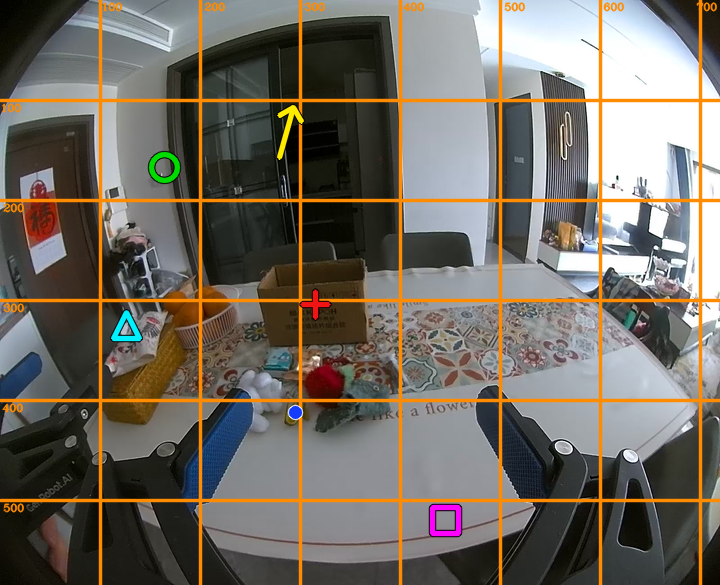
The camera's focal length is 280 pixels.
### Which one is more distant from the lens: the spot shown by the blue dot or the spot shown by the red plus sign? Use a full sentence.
Of the spot shown by the blue dot and the spot shown by the red plus sign, the one sitting further away is the spot shown by the red plus sign.

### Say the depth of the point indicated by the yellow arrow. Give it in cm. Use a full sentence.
Measured from the camera, the point indicated by the yellow arrow is 282.5 cm away.

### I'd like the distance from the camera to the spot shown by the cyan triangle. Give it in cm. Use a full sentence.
The depth of the spot shown by the cyan triangle is 43.8 cm.

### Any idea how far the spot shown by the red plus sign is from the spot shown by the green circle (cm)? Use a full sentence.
From the spot shown by the red plus sign to the spot shown by the green circle it is 185.0 cm.

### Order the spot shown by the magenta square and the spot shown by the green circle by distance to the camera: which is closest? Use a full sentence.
Of the spot shown by the magenta square and the spot shown by the green circle, the lower depth value goes to the spot shown by the magenta square.

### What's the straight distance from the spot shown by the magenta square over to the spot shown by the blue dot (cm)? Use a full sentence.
A string stretched from the spot shown by the magenta square to the spot shown by the blue dot would measure 29.7 cm.

